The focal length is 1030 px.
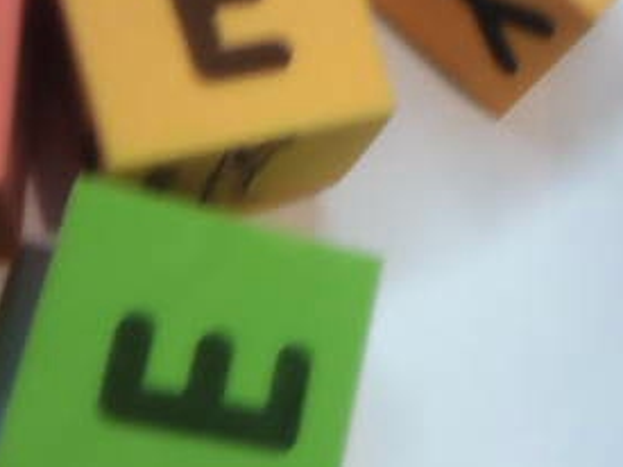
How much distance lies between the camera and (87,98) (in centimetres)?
16.8

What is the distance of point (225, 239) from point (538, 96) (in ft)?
0.354

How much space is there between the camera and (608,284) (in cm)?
23.3

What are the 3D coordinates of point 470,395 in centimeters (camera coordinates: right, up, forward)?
(3.4, -3.5, 21.9)

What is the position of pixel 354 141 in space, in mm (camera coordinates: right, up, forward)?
(8, 17, 188)

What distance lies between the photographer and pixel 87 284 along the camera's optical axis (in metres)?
0.159

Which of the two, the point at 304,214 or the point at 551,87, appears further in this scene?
the point at 551,87

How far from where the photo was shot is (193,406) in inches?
6.20

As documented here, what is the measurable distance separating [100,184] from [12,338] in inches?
2.11

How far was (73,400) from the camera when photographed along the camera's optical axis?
154 mm

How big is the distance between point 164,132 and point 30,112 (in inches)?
1.85

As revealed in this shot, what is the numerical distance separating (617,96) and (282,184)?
0.094 metres

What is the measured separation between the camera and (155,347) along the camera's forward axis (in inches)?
6.24

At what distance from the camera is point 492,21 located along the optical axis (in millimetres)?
213

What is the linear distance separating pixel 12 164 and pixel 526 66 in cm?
10.6

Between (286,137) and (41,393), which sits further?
(286,137)

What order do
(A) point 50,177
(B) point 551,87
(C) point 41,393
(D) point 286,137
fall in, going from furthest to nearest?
1. (B) point 551,87
2. (A) point 50,177
3. (D) point 286,137
4. (C) point 41,393

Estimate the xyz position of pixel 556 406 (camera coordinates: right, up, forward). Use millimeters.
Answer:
(54, -38, 222)

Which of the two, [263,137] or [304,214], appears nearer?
[263,137]

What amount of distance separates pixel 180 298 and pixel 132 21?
0.150 ft

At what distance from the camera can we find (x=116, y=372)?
0.156 m

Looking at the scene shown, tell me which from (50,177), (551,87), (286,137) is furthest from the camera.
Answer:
(551,87)

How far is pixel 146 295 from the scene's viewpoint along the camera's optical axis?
160 mm
